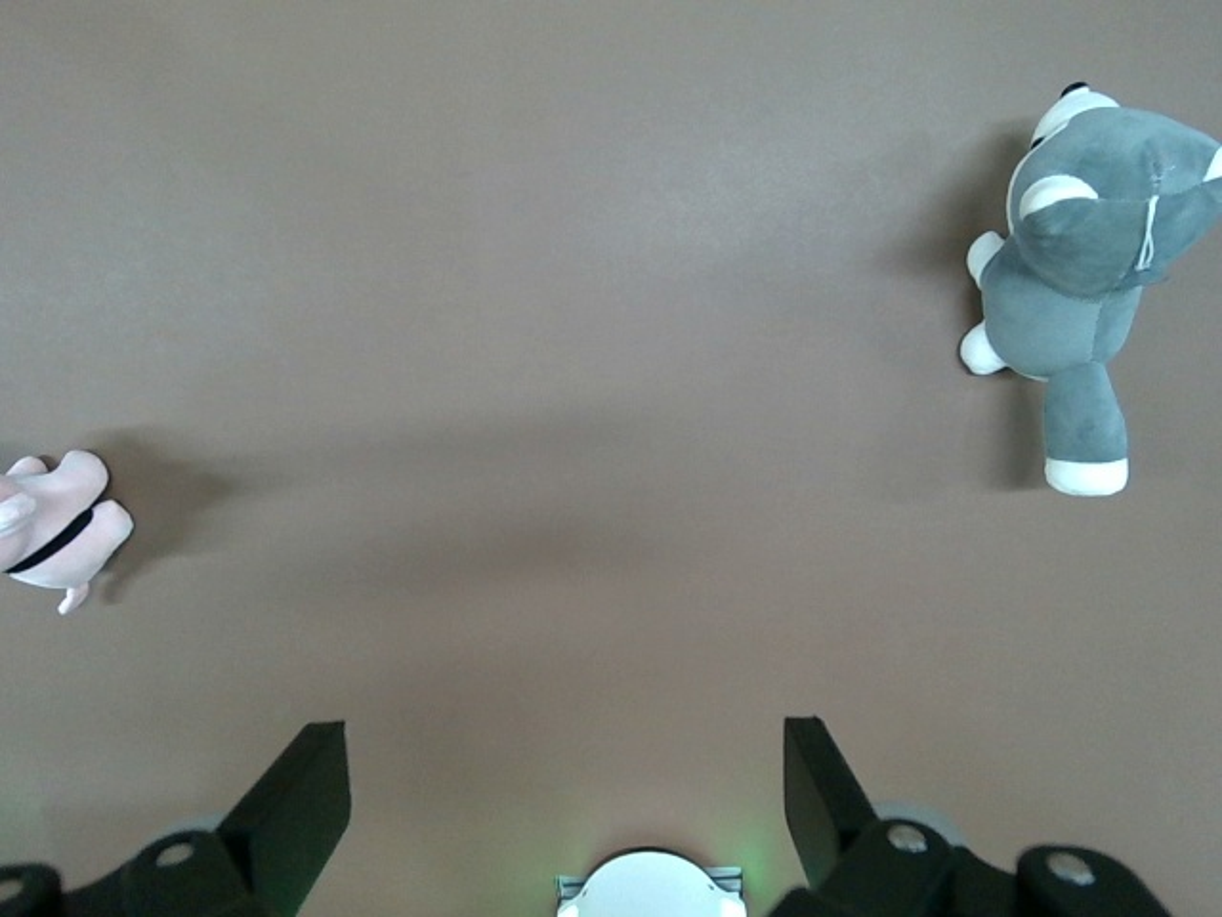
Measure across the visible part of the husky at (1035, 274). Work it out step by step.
Real span ≈ 12.6 cm
Edges: (968, 250), (1137, 310)
Span in the image = √((1137 - 968)² + (310 - 250)²) = 179 px
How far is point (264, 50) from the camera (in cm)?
58.4
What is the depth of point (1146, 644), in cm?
65.9
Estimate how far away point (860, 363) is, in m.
0.617
